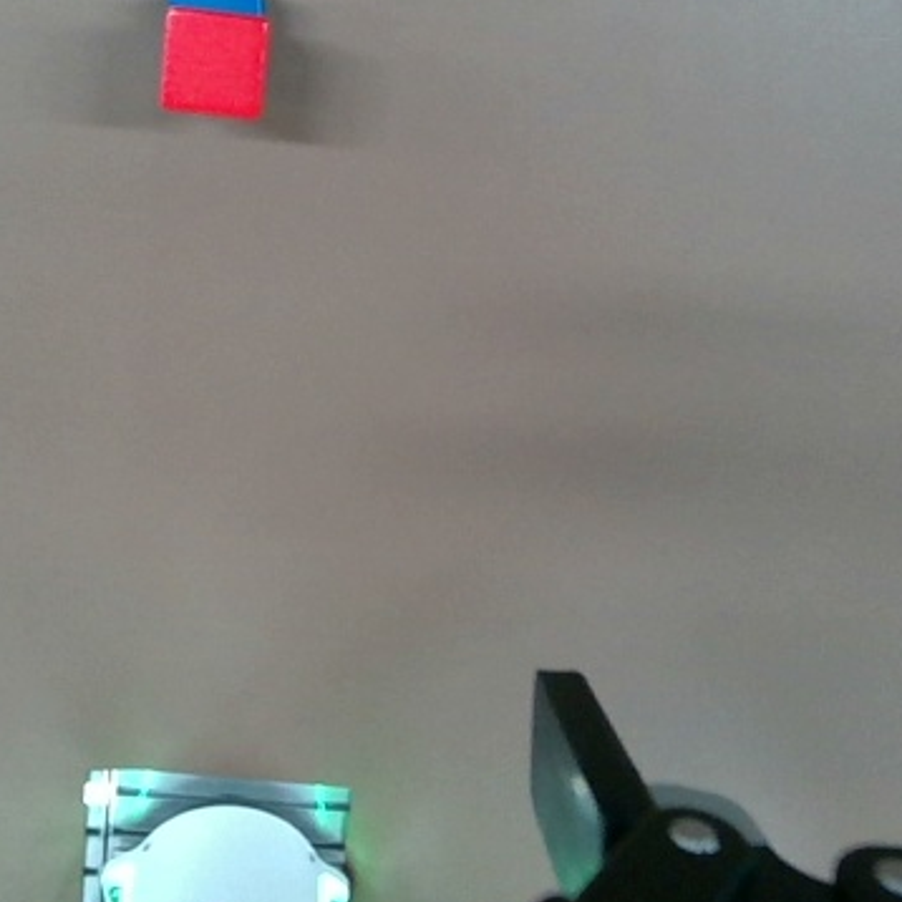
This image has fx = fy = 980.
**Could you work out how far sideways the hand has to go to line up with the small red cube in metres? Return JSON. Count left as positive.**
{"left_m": 0.037}

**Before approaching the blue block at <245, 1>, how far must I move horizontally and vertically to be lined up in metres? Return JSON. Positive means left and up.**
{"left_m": 0.025, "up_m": 0.195}

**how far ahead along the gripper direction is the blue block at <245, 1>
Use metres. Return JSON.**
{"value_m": 0.373}

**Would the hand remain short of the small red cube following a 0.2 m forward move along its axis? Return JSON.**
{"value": true}

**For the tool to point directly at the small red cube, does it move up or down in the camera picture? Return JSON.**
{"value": "up"}

